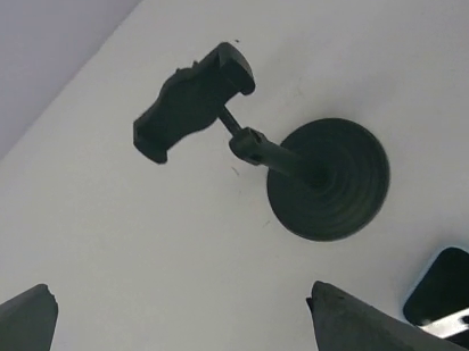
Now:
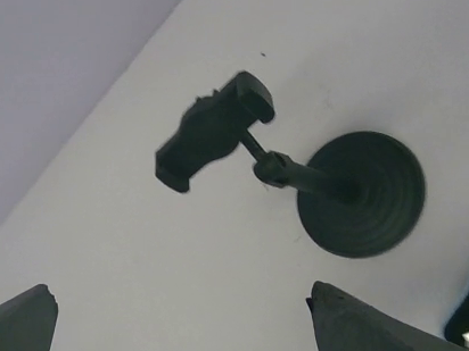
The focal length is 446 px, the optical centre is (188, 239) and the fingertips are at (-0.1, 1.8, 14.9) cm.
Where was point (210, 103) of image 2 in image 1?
[190, 73]
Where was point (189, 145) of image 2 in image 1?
[169, 116]
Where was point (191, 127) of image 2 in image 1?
[172, 97]
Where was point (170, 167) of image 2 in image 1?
[148, 137]
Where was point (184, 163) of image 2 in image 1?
[163, 133]
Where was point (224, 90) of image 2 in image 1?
[204, 60]
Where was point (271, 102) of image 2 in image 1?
[252, 75]
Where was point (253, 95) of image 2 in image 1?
[234, 66]
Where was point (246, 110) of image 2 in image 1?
[227, 81]
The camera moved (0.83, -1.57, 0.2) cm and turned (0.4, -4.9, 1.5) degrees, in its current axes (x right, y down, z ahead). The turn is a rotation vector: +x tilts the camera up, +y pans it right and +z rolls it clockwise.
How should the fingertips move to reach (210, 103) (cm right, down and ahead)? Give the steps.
In image 1: (190, 73)
Lens distortion: small
Corrected for the turn = (190, 73) rotated by (-0.4, 4.9, -1.5) degrees = (224, 75)
Shift in y = 75 − 103 = -28 px
Pixels from centre = 75 − 239 = -164 px
Depth = (focal length × move down − pixels from centre × move ahead) / shift = (446 × (-1.57) − (-164) × 0.2) / (-28) = (-700.22 − (-32.8)) / (-28) = -667.42 / (-28) = 23.8 cm
Right of the camera = (x − centre x) × depth / focal length = (210 − 188) × 23.8 / 446 = 1.2 cm
Down from the camera = (y − centre y) × depth / focal length = (103 − 239) × 23.8 / 446 = -7.3 cm
Offset = (right, down, depth) − fingertips = (1.2, -7.3, 23.8) − (-0.1, 1.8, 14.9) = (1.3, -9.1, 8.9) cm
Between the fingers? no
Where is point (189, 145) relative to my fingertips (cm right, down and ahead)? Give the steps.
In image 1: (169, 116)
Lens distortion: small
Corrected for the turn = (169, 116) rotated by (-0.4, 4.9, -1.5) degrees = (204, 119)
Shift in y = 119 − 145 = -26 px
Pixels from centre = 119 − 239 = -120 px
Depth = (focal length × move down − pixels from centre × move ahead) / shift = (446 × (-1.57) − (-120) × 0.2) / (-26) = (-700.22 − (-24)) / (-26) = -676.22 / (-26) = 26.0 cm
Right of the camera = (x − centre x) × depth / focal length = (189 − 188) × 26.0 / 446 = 0.1 cm
Down from the camera = (y − centre y) × depth / focal length = (145 − 239) × 26.0 / 446 = -5.5 cm
Offset = (right, down, depth) − fingertips = (0.1, -5.5, 26.0) − (-0.1, 1.8, 14.9) = (0.2, -7.3, 11.1) cm
Between the fingers? no
